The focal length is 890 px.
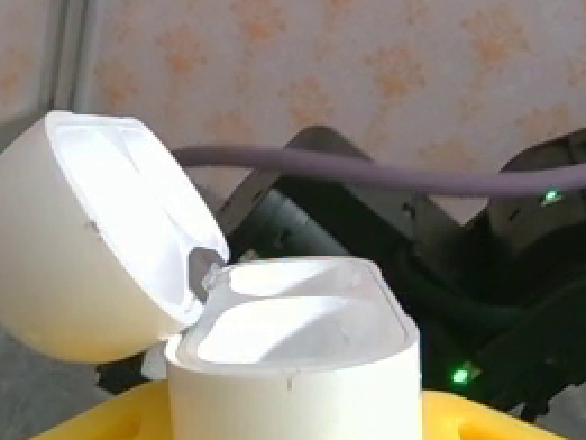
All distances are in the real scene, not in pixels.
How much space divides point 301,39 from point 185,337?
735 millimetres

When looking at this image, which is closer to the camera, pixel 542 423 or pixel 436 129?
pixel 542 423

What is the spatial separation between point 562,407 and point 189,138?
1.416 ft

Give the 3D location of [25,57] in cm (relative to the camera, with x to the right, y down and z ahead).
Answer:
(-26.9, -16.4, 87.6)

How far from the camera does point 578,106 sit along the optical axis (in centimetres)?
70.1

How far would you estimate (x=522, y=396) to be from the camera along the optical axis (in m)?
0.305

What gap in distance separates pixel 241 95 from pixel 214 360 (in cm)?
78.2

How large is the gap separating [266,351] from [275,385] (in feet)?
0.035

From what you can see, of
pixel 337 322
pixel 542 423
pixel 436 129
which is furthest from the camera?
pixel 436 129

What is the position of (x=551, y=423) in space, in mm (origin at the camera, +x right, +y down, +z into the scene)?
(188, 147, 664)

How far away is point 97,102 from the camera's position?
0.927 meters

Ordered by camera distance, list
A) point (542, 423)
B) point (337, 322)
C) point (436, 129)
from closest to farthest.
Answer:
point (337, 322) < point (542, 423) < point (436, 129)

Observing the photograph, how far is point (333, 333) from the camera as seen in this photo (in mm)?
77

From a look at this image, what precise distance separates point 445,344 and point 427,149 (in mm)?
479

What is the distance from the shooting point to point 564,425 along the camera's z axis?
66.5cm

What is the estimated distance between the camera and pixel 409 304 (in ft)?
1.027

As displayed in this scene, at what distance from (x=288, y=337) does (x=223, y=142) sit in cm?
80.2

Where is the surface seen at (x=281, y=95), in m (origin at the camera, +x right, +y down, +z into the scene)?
(-0.010, -0.117, 0.822)

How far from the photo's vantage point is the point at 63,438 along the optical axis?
0.262 feet

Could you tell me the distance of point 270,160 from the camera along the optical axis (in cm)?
30.8

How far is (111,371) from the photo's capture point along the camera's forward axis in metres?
0.392

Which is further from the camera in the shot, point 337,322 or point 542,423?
point 542,423
